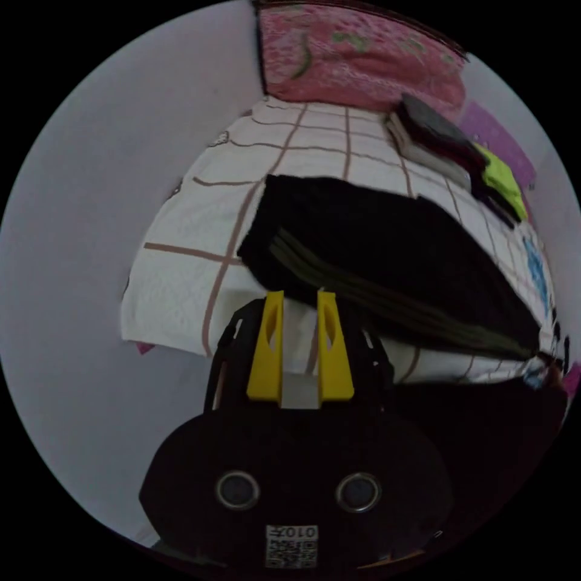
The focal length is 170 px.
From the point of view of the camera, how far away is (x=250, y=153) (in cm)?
41.0

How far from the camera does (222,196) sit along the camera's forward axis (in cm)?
35.0

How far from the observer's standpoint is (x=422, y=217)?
0.996 feet

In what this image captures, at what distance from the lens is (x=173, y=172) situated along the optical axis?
302 mm

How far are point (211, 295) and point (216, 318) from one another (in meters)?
0.047

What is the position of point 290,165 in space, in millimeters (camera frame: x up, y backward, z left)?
(376, -402, 6)

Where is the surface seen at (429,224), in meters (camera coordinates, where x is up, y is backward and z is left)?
(0.171, -0.300, -0.322)

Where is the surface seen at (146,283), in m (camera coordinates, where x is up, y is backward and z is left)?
(0.029, -0.288, 0.319)

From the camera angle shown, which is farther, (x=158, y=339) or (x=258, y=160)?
(x=258, y=160)

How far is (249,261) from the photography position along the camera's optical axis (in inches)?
11.13

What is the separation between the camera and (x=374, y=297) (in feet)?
0.866

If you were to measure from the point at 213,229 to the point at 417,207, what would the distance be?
1.566ft

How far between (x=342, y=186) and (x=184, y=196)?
387 millimetres

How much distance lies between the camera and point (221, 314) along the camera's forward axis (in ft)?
1.029

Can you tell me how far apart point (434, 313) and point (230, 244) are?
0.432 m

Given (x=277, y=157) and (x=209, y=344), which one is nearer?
(x=209, y=344)

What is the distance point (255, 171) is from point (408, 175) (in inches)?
19.22

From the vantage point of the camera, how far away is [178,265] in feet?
1.012

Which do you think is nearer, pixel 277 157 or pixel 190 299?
pixel 190 299

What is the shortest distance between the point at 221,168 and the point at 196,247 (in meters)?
0.271

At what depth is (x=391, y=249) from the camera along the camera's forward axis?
10.73 inches
